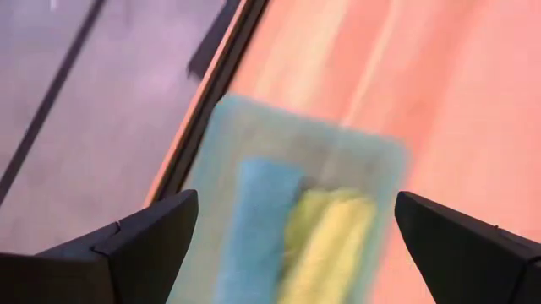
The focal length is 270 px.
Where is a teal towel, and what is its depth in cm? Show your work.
Pixel: (269, 180)
Edges: (230, 229), (283, 240)
Span in the image = sqrt((283 - 230)**2 + (240 - 229)**2) = 54 px
Physical span ~ 6.0 cm
Distance = focal length * physical span / span in the image = 270 * 6.0 / 54 = 30.0 cm
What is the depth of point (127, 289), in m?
0.064
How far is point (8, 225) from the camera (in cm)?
130.2
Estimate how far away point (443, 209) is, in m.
0.087
